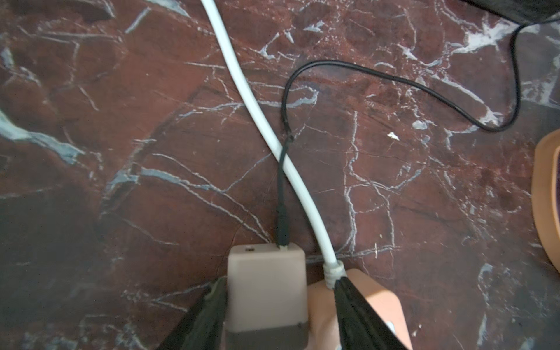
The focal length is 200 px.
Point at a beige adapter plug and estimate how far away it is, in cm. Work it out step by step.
Location: (267, 280)
Edges: (228, 296), (306, 296)
Apparent span = 306 - 228 = 78 px
Actual span: about 3.9 cm
Distance from the camera = focal length * actual span / apparent span = 200 * 3.9 / 78 = 10.0 cm
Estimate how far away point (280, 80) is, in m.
0.135
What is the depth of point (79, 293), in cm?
10.3
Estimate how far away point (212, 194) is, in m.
0.120
